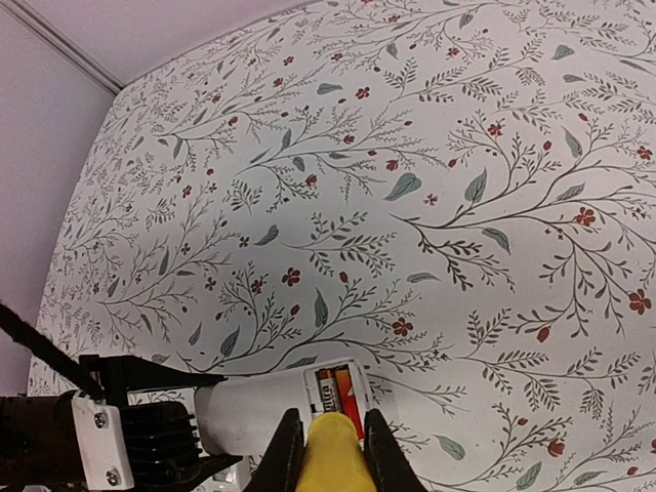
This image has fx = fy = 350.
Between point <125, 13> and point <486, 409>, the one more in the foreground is point <486, 409>.
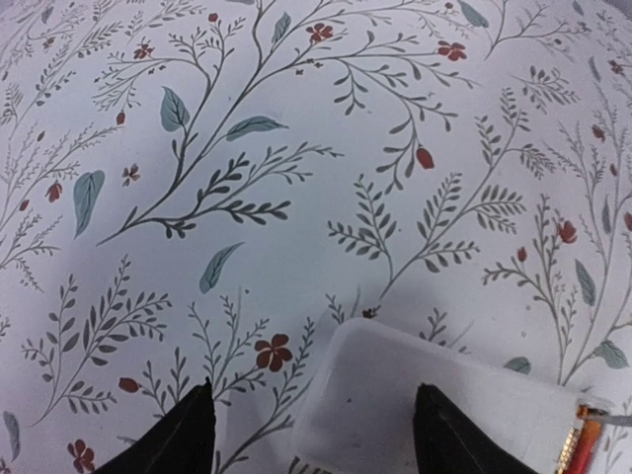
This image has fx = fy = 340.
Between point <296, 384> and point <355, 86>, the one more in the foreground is point <296, 384>.
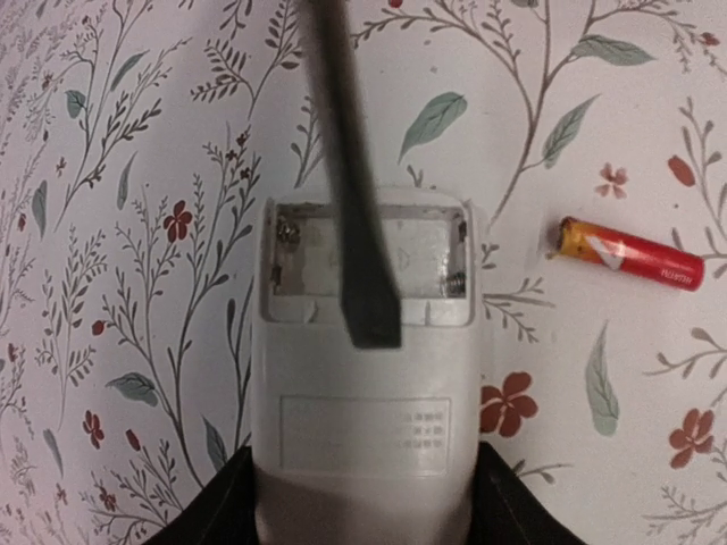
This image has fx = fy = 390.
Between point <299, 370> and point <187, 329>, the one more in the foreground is point <299, 370>.
